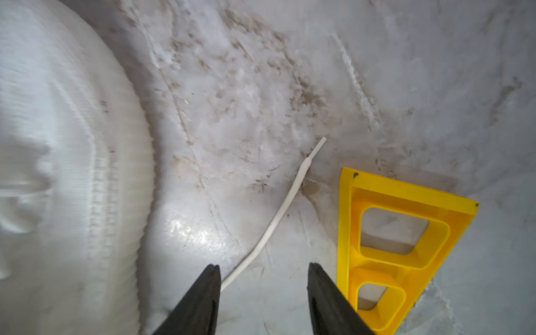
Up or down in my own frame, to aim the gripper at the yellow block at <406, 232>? down
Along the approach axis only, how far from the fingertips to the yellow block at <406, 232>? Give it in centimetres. 4.9
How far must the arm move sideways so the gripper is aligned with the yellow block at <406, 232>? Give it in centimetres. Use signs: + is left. -11.2
